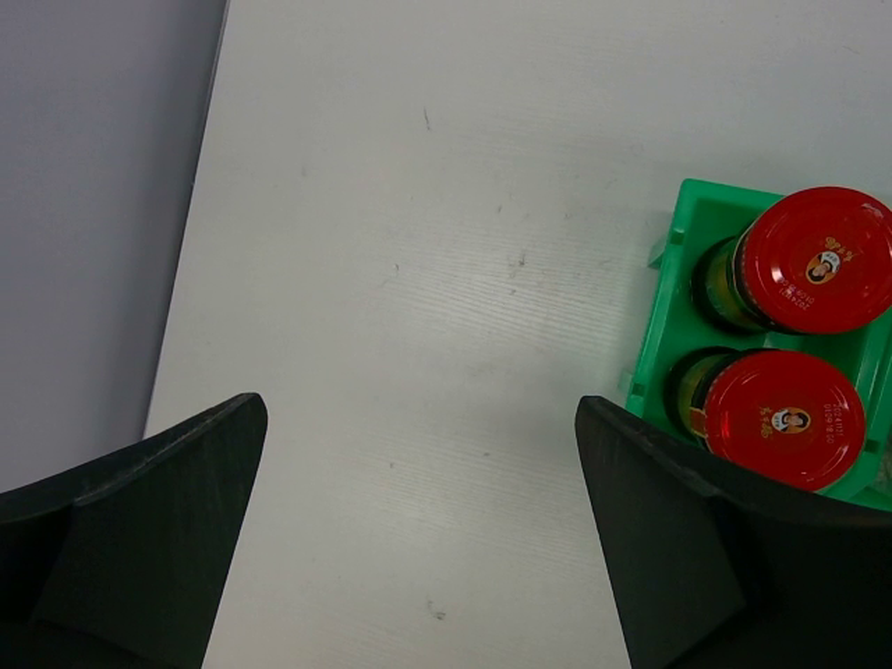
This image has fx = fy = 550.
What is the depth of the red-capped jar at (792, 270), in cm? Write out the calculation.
Physical size ~ 6.1 cm
Edges: (792, 195), (792, 332)
Apparent size = 332 - 195 = 137 px
Distance from the camera = focal length * physical size / apparent size = 550 * 6.1 / 137 = 24.5 cm
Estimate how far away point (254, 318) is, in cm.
45.3
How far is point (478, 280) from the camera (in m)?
0.412
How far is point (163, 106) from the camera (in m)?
0.457
